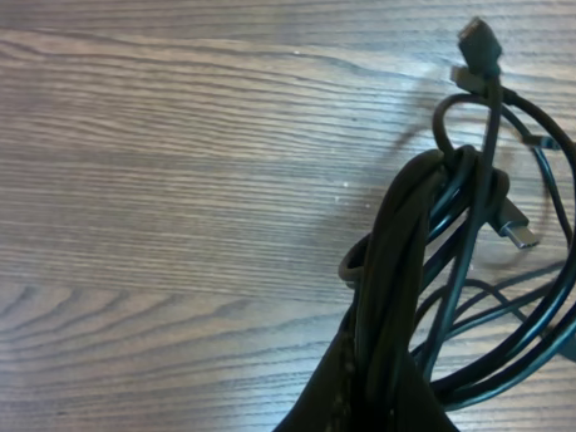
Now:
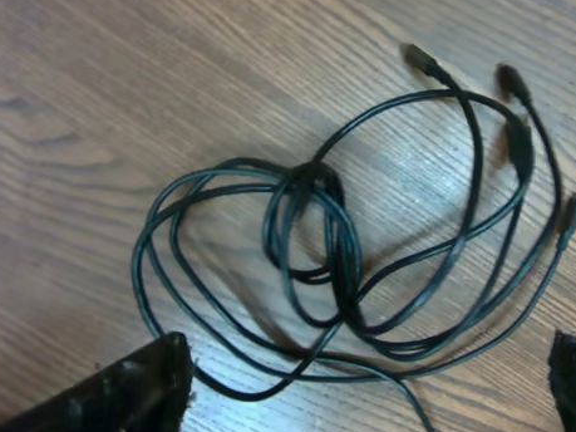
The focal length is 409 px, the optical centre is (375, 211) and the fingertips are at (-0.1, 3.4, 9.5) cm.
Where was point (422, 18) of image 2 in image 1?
[258, 19]
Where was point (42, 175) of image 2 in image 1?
[22, 337]
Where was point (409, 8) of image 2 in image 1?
[242, 17]
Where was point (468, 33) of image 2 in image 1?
[306, 8]
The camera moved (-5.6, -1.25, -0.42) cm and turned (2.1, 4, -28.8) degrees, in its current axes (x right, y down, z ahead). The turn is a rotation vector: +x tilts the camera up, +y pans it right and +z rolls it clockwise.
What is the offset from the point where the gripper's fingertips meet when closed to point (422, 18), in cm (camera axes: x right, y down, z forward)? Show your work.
Match in image 1: (258, 19)
Lens distortion: small
Without the rotation = (258, 19) rotated by (-2.1, -4, 28.8) degrees = (334, -5)
Shift in x = 334 - 422 = -88 px
Pixels from centre = 334 - 375 = -41 px
Depth = (focal length · move right - pixels from centre · move ahead) / shift = (409 · (-5.6) - (-41) · (-0.42)) / (-88) = (-2290.4 - 17.22) / (-88) = -2307.62 / (-88) = 26.2 cm
Right of the camera = (x - centre x) · depth / focal length = (422 - 375) · 26.2 / 409 = 3.0 cm
Down from the camera = (y - centre y) · depth / focal length = (18 - 211) · 26.2 / 409 = -12.4 cm
Offset = (right, down, depth) - fingertips = (3.0, -12.4, 26.2) - (-0.1, 3.4, 9.5) = (3.1, -15.8, 16.7) cm
Would the fingertips close on that exact spot? no
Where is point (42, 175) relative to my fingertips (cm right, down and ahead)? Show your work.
Match in image 1: (22, 337)
Lens distortion: small
Without the rotation = (22, 337) rotated by (-2.1, -4, 28.8) degrees = (-55, 154)
Shift in x = -55 - 42 = -97 px
Pixels from centre = -55 - 375 = -430 px
Depth = (focal length · move right - pixels from centre · move ahead) / shift = (409 · (-5.6) - (-430) · (-0.42)) / (-97) = (-2290.4 - 180.6) / (-97) = -2471 / (-97) = 25.5 cm
Right of the camera ≈ -21.1 cm
Down from the camera ≈ -2.3 cm
Offset = (right, down, depth) - fingertips = (-21.1, -2.3, 25.5) - (-0.1, 3.4, 9.5) = (-21.0, -5.7, 16.0) cm
Would the fingertips close on that exact spot? no
